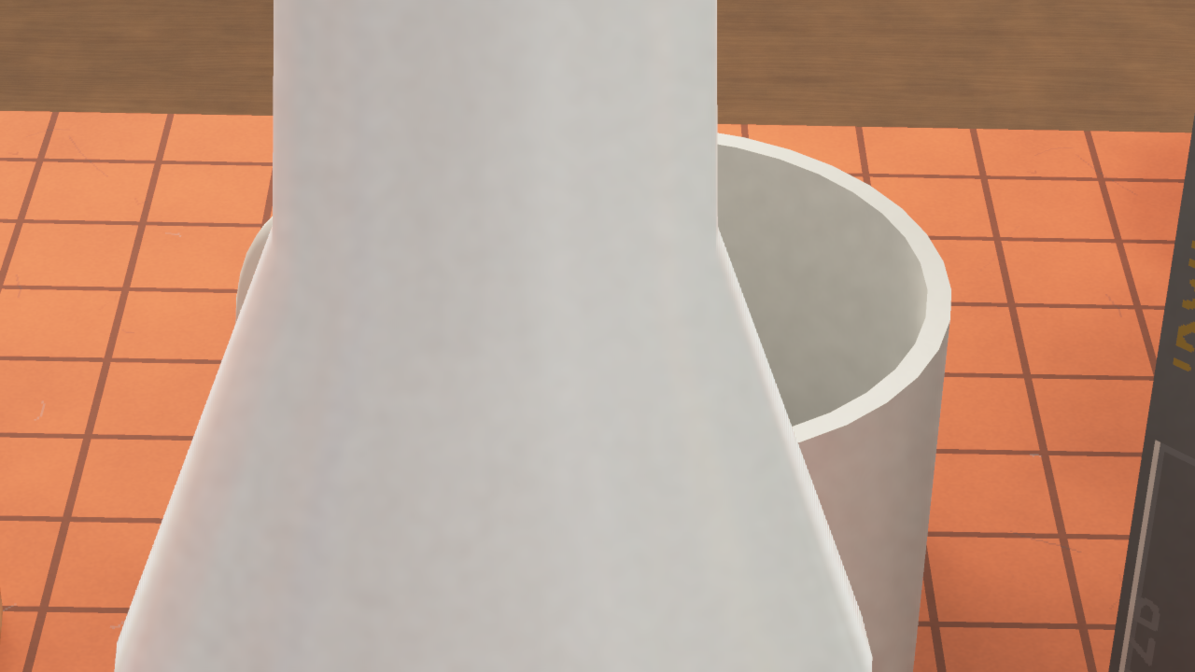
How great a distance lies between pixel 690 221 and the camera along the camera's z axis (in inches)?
7.73

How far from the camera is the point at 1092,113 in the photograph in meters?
1.86

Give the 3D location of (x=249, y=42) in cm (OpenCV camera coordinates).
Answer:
(-23.3, -19.7, 191.9)

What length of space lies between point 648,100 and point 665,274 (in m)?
0.01

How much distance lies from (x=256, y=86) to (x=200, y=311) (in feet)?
4.48

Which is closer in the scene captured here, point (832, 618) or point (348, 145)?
point (348, 145)

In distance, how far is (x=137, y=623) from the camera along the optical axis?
21.9 centimetres

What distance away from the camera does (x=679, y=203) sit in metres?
0.19

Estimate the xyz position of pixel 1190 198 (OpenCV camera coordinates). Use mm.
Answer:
(74, -17, 357)

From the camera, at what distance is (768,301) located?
0.40 meters

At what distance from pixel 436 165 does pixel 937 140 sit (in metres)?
0.40

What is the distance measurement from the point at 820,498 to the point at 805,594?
0.12m

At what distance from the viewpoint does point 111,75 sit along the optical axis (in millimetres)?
1877

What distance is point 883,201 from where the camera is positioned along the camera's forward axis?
0.38m

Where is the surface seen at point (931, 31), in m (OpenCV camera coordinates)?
(0.228, -0.208, 1.953)

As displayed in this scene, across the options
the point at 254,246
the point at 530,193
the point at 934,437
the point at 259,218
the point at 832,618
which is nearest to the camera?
the point at 530,193

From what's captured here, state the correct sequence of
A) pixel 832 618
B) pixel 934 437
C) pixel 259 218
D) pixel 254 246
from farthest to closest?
pixel 259 218, pixel 254 246, pixel 934 437, pixel 832 618

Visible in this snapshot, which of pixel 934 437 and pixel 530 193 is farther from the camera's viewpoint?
pixel 934 437

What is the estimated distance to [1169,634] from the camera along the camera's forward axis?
390 millimetres

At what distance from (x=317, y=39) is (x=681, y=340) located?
3.3 cm

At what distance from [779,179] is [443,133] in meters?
0.20

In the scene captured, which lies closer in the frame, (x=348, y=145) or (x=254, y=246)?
(x=348, y=145)

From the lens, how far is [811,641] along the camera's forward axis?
213 mm
